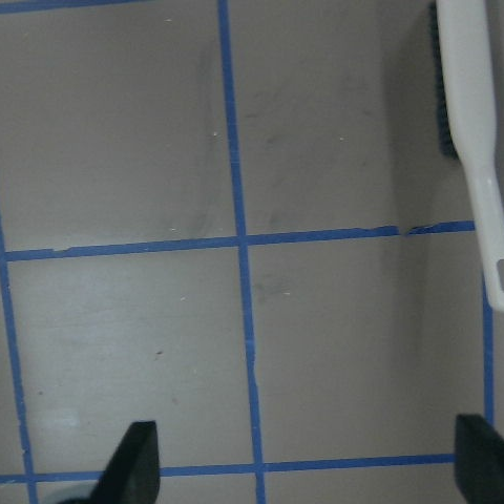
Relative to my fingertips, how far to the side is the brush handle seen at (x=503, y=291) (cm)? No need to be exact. Should be 18 cm right.
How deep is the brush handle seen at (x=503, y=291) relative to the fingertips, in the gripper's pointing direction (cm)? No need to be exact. I'd say 24 cm.
